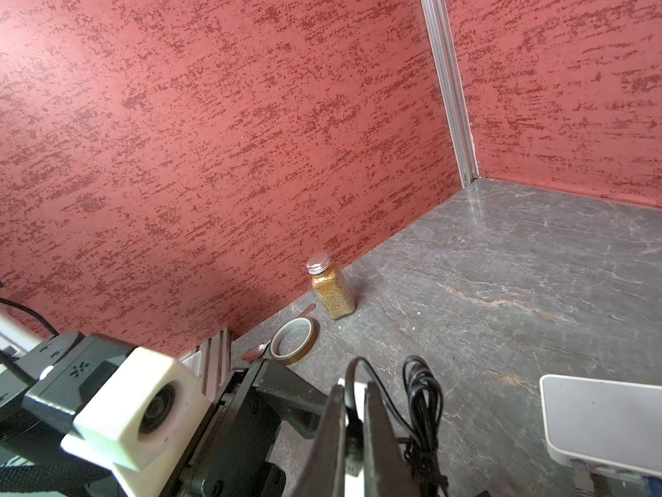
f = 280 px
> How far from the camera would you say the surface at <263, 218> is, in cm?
62 cm.
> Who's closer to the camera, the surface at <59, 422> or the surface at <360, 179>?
The surface at <59, 422>.
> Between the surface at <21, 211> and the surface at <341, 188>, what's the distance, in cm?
57 cm.
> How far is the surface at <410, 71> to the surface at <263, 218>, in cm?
46 cm.
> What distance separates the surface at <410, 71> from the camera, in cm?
62 cm.
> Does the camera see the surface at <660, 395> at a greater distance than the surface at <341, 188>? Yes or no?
No.
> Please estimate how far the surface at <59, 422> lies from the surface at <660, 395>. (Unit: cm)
40 cm.
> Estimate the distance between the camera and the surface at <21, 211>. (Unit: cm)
50 cm.
